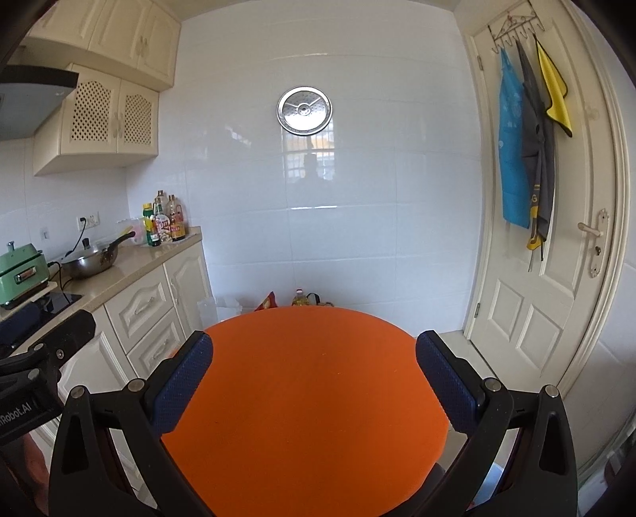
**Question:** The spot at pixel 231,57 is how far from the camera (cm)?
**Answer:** 94.0

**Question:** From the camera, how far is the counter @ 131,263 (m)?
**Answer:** 0.814

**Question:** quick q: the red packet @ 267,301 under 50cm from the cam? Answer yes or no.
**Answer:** no

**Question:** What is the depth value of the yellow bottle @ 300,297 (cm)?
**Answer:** 133.3

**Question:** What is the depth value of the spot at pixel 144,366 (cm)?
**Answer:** 71.8

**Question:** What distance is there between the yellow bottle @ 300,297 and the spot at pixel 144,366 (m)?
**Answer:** 0.871

